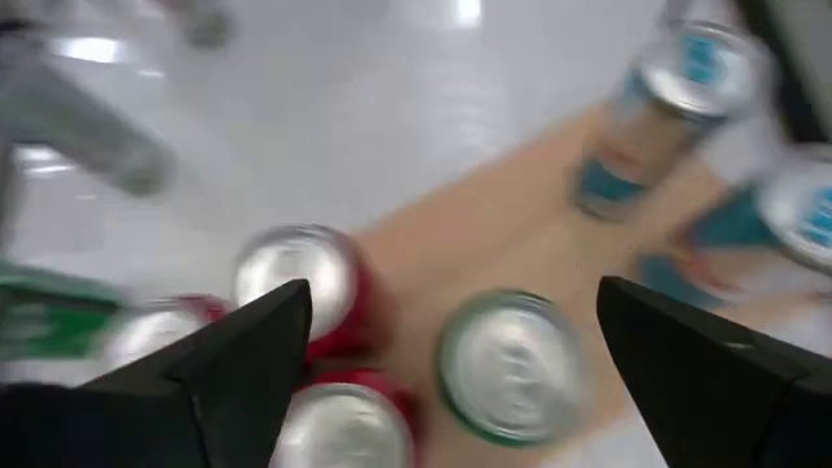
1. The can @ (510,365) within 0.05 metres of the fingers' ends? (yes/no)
no
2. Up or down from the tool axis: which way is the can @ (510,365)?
down
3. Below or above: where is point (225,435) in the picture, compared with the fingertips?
below
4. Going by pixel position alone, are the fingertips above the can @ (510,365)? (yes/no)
yes
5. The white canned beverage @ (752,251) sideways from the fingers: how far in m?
right 0.137
